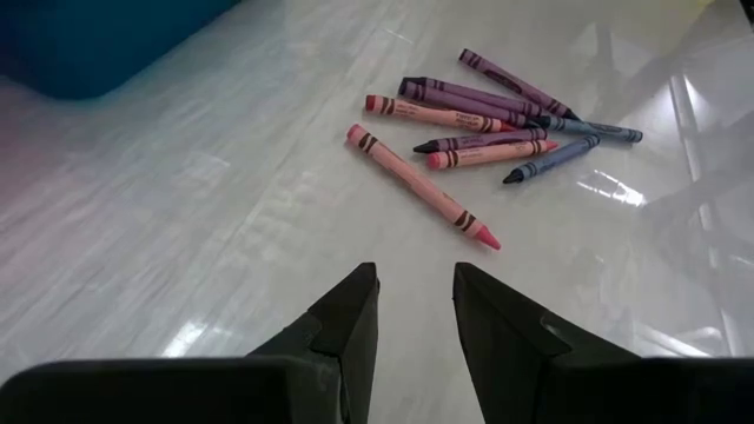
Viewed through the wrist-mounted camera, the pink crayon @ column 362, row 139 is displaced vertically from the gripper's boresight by 2.7 cm up.
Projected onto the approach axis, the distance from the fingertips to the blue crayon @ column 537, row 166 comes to 11.3 cm.
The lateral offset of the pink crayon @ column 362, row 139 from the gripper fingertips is 1.9 cm left.
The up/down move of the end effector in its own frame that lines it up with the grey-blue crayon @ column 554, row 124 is 2.8 cm up.
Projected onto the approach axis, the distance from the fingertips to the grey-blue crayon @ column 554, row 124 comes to 15.0 cm.
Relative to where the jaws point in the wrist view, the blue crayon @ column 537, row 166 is 0.9 cm up.
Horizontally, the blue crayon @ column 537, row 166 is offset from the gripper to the right.
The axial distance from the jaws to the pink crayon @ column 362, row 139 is 9.4 cm.
